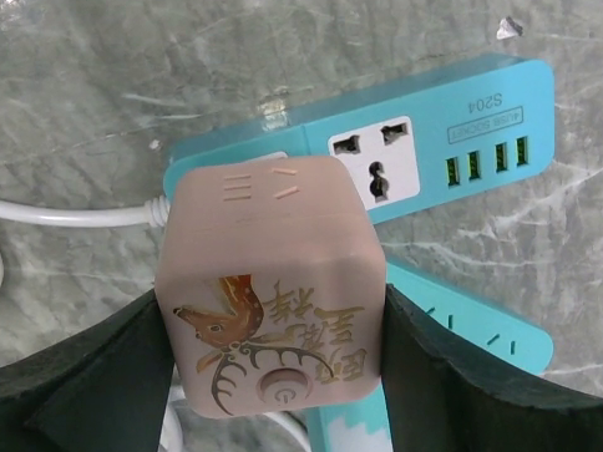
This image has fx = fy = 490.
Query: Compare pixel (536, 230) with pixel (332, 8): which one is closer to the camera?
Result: pixel (332, 8)
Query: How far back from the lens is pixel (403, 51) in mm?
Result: 209 millimeters
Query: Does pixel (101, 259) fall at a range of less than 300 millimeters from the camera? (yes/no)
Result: yes
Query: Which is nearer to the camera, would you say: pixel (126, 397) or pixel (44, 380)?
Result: pixel (44, 380)
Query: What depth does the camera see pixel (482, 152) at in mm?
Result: 201 millimeters
